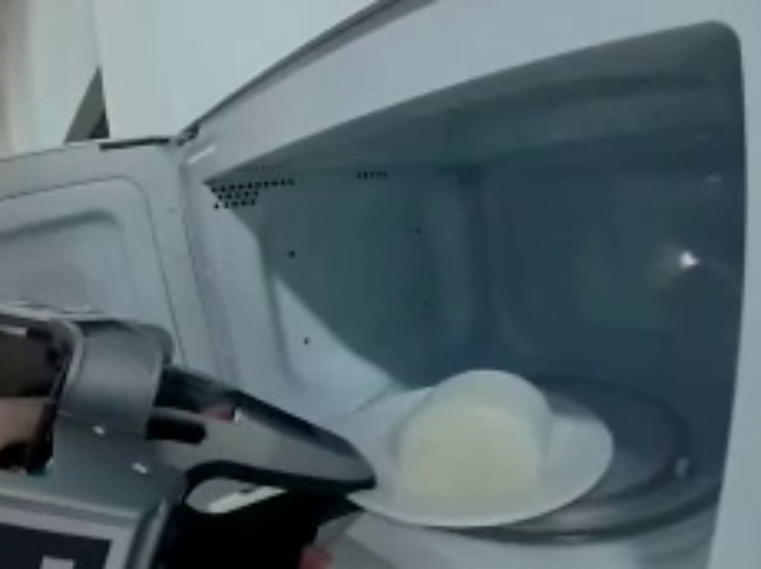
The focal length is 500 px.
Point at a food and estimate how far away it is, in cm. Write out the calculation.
Location: (474, 441)
Opposite edges: (398, 436), (547, 436)
Size in pixels = 547 - 398 = 149 px
True size ≈ 7.3 cm
Depth = focal length · true size / size in pixels = 500 · 7.3 / 149 = 24.5 cm
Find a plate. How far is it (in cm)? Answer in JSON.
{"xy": [583, 448], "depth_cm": 23.8}
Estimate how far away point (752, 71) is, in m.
0.079
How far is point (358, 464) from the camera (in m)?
0.215
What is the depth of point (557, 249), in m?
0.406
